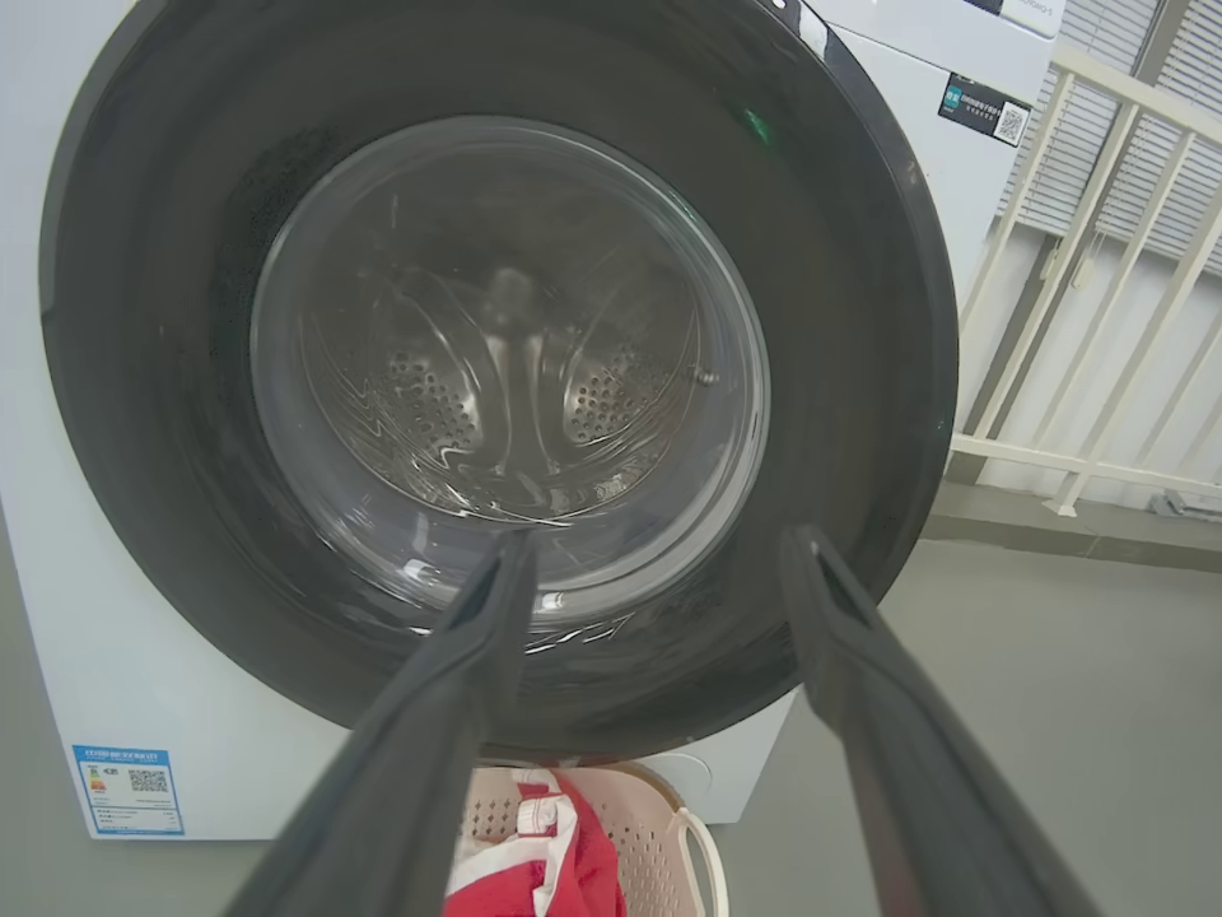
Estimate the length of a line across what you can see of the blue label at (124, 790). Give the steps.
True size ≈ 7.3 cm
Endpoints: (83, 790), (175, 791)
Size in pixels = √((175 - 83)² + (791 - 790)²) = 92 px
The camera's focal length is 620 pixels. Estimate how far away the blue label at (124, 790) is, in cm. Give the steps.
Depth = focal length × true size / size in pixels = 620 × 7.3 / 92 = 49.2 cm
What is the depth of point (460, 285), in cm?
39.0
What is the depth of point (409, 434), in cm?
42.1
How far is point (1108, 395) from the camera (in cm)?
156.4
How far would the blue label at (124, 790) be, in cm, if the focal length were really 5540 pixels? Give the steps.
Depth = focal length × true size / size in pixels = 5540 × 7.3 / 92 = 439.6 cm
